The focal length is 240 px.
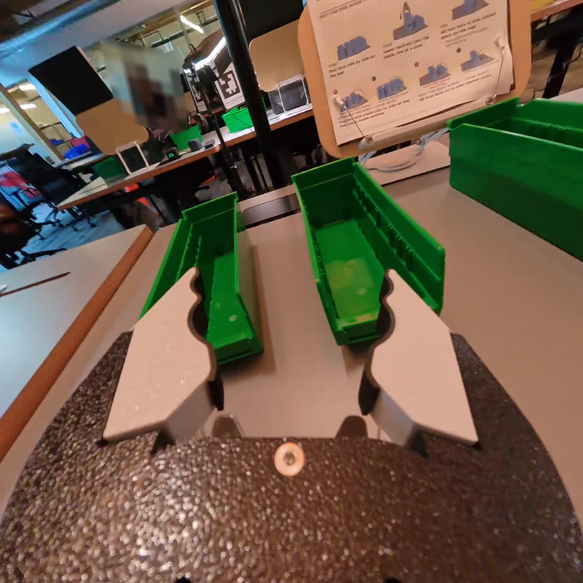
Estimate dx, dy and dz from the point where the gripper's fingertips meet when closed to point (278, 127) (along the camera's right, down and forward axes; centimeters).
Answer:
(-7.8, -95.2, 129.1)

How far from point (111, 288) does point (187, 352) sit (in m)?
0.558

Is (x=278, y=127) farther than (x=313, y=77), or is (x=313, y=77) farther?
(x=278, y=127)

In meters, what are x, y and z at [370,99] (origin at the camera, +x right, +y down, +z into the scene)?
(0.133, -0.322, 0.410)

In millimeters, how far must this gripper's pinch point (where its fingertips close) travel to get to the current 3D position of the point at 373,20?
484

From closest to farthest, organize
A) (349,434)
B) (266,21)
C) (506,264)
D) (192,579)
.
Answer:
(192,579), (349,434), (506,264), (266,21)

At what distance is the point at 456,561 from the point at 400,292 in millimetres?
85

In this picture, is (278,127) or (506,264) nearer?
(506,264)

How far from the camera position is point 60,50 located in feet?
16.235

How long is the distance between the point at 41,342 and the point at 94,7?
7316 millimetres

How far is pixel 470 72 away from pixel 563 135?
17.6 centimetres

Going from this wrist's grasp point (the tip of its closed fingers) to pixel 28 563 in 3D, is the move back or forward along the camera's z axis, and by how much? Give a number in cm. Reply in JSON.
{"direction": "back", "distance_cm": 11.2}

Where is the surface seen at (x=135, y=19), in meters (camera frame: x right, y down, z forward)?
(-2.982, -5.200, 4.677)

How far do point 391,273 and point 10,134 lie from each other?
774.9 centimetres

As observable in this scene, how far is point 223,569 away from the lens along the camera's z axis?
0.038m

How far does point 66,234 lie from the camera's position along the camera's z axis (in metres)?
3.869

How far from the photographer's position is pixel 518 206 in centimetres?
31.3

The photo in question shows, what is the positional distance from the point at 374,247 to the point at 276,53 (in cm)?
154.6

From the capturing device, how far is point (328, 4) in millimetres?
380

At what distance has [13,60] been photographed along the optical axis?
4895 mm

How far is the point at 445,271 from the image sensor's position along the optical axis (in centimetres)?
30.5

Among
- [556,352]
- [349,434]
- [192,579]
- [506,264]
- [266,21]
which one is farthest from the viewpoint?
[266,21]

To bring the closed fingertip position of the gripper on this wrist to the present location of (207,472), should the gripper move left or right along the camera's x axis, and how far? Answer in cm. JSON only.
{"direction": "left", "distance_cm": 1.7}

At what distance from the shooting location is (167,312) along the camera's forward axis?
3.76 inches

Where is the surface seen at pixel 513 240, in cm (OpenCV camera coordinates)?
(28.0, -6.4, 30.8)

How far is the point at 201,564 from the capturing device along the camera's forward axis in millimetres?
38

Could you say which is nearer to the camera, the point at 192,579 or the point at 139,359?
the point at 192,579
